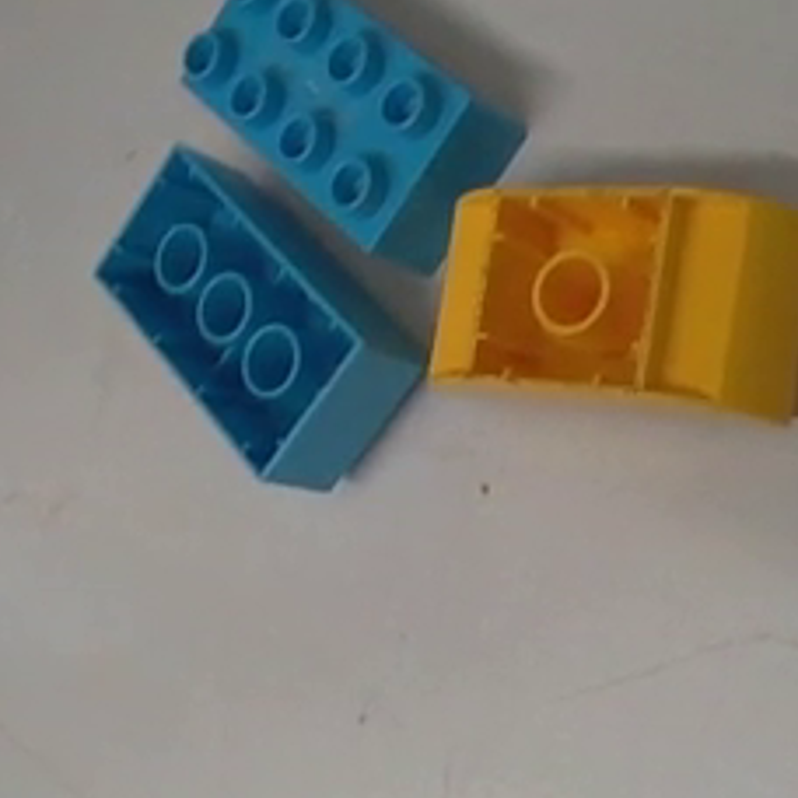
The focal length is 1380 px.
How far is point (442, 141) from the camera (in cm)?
23.1
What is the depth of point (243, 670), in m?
0.27
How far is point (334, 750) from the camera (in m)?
0.26
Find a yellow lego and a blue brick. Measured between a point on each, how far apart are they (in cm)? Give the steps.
Yellow lego: at (666, 295), depth ≈ 20.2 cm
Blue brick: at (365, 127), depth ≈ 24.0 cm
Gap in the image plane ≈ 5.9 cm
Depth gap = 24.0 - 20.2 = 3.8 cm
Distance = sqrt(gap in the image plane^2 + depth gap^2) = sqrt(5.9^2 + 3.8^2) = 7.0 cm
